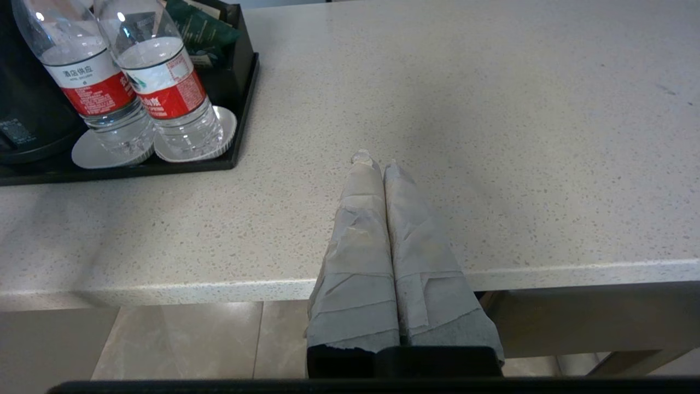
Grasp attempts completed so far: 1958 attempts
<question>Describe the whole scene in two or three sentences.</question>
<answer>A gripper with two fingers wrapped in pale tape reaches over a speckled, light-coloured countertop. At the upper left, a black tray holds two clear plastic bottles, a dark object and a black box with packets in it. Tiled flooring shows below the counter's edge.</answer>
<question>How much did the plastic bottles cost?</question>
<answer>Can't tell from the photo.</answer>
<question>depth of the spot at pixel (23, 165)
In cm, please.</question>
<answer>39.3 centimeters.</answer>
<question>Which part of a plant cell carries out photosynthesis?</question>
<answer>The chloroplast</answer>
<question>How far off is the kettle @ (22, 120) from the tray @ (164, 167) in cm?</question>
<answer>17.6 centimeters.</answer>
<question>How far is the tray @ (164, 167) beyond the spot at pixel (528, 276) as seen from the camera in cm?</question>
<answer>7.7 centimeters.</answer>
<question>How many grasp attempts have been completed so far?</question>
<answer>So far, 1958 grasp attempts have been completed.</answer>
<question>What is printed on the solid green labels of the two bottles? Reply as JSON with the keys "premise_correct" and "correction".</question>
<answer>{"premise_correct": false, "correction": "The bottle labels are red and white, not solid green."}</answer>
